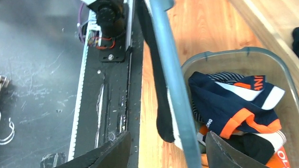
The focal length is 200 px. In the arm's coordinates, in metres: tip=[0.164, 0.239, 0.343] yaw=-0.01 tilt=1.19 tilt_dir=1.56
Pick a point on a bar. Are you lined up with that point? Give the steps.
Bar: at (172, 78)
Going straight down, the gripper lands at: (174, 164)
Error right in the image ≈ 0.004 m
Error up in the image ≈ 0.037 m
Image right, in the arm's axes = (cos(yaw), sin(yaw)) = (cos(-0.01), sin(-0.01)) = (1.000, -0.010)
Image up, in the arm's axes = (-sin(yaw), cos(yaw)) = (0.010, 1.000)
Move = error right × image right + error up × image up = 0.004 × (1.000, -0.010) + 0.037 × (0.010, 1.000) = (0.004, 0.037) m
New position = tip + move = (0.164, 0.239) + (0.004, 0.037) = (0.168, 0.276) m
Length of the move = √(0.004² + 0.037²) = 0.037 m
Lined up (within 0.02 m)? 0.037 ≥ 0.02, so no
